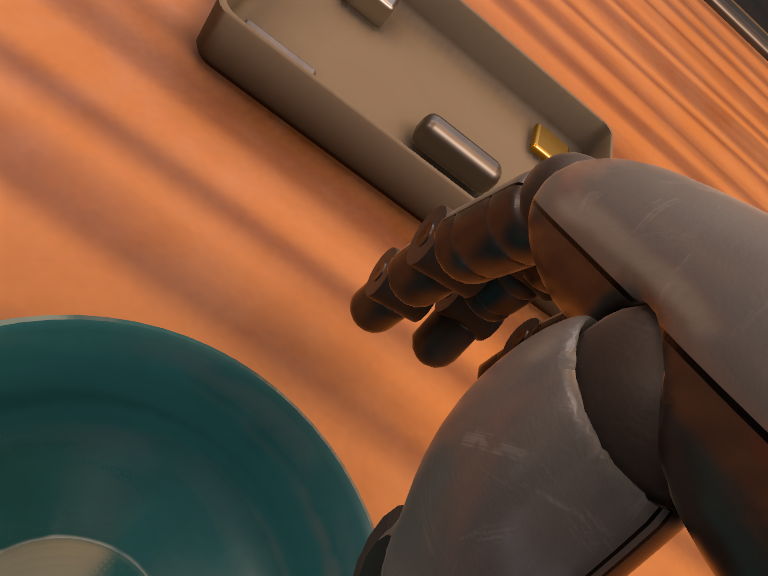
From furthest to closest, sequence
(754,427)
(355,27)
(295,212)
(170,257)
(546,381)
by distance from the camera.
(355,27) → (295,212) → (170,257) → (546,381) → (754,427)

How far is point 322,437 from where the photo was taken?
0.187m

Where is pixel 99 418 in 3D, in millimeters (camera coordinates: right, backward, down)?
(-74, -186, 34)

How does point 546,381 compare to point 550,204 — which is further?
point 550,204

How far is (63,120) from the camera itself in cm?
25.5

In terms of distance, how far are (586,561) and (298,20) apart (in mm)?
332

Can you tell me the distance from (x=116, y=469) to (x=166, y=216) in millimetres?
101

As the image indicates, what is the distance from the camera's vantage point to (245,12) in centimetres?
34.2

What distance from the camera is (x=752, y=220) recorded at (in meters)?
0.089

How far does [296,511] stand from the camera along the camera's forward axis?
191 millimetres

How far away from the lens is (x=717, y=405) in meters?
0.069

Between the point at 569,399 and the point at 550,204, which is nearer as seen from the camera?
the point at 569,399

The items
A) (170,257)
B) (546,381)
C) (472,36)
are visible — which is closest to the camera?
(546,381)

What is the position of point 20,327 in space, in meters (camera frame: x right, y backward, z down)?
(-0.079, -0.157, 0.009)

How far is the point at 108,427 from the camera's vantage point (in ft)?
0.616

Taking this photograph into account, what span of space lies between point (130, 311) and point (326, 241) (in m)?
0.093

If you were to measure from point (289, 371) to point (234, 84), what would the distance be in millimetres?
136

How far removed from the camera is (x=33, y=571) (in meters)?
0.174

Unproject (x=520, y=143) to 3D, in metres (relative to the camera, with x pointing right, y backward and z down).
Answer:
(0.082, -0.432, -0.087)

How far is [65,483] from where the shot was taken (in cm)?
18.3

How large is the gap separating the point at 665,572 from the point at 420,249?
0.734 feet

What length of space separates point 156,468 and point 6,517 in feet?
0.120

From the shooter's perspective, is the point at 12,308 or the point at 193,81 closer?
the point at 12,308
